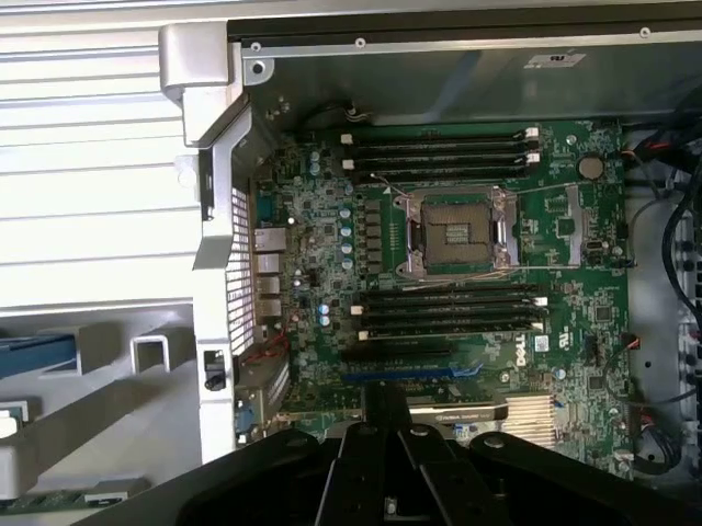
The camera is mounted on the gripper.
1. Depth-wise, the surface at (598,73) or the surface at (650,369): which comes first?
surface at (598,73)
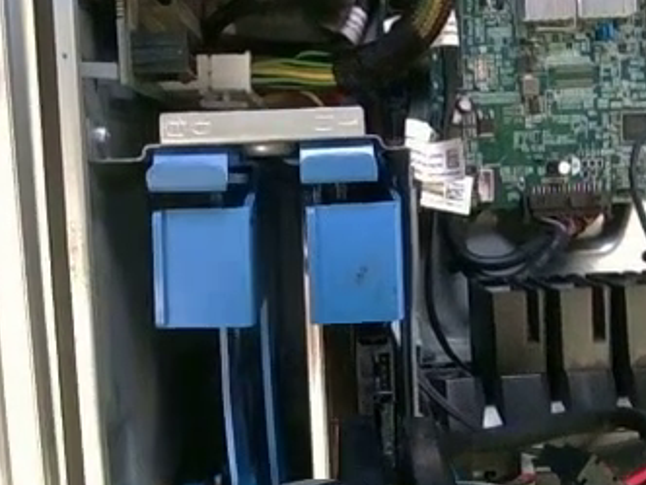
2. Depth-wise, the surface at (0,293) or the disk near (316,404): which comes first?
disk near (316,404)
